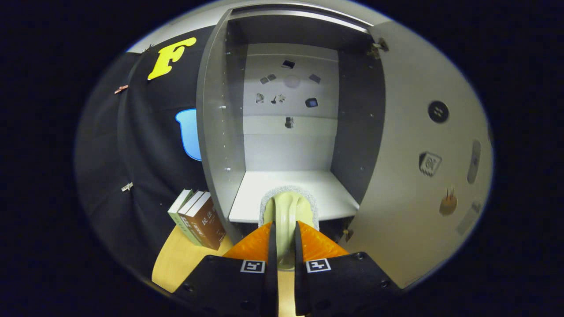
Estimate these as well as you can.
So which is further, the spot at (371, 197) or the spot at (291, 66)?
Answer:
The spot at (291, 66)
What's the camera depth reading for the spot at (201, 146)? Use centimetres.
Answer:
About 22.0 cm
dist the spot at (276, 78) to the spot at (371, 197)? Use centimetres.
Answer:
About 51.5 cm
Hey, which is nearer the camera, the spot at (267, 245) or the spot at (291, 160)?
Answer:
The spot at (267, 245)
